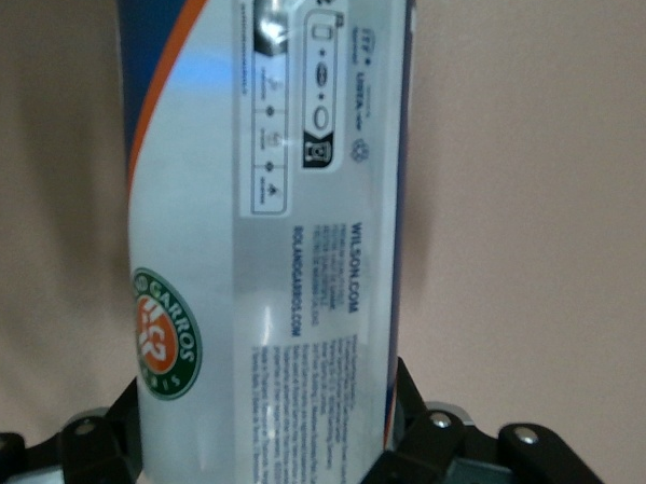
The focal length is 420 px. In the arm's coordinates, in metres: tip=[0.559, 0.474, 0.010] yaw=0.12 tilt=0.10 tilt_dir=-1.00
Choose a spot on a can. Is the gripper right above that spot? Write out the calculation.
Can: pixel (270, 213)
Going straight down, the gripper lands at: (276, 366)
Offset right in the picture ≈ 0.001 m
Offset up in the picture ≈ 0.076 m
Picture right, in the arm's axes = (cos(yaw), sin(yaw)) = (cos(0.12), sin(0.12)) = (0.993, 0.120)
Picture up, in the arm's axes = (-sin(yaw), cos(yaw)) = (-0.120, 0.993)
Move = offset right × picture right + offset up × picture up = 0.001 × (0.993, 0.120) + 0.076 × (-0.120, 0.993) = (-0.008, 0.076) m
New position = tip + move = (0.559, 0.474) + (-0.008, 0.076) = (0.551, 0.550) m
Length of the move = √((-0.008)² + 0.076²) = 0.076 m
Lined up (within 0.02 m)? 0.076 ≥ 0.02, so no
